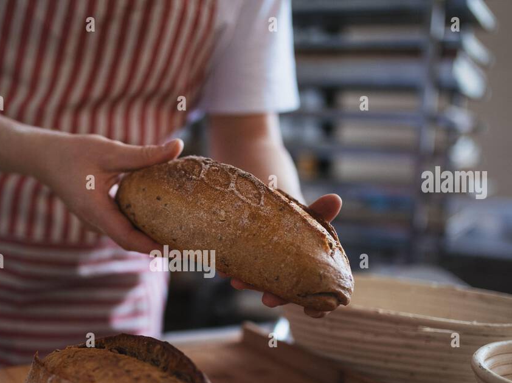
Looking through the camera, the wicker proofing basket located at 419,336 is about 96.4 centimetres away.
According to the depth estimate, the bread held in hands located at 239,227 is 91.2 centimetres from the camera.
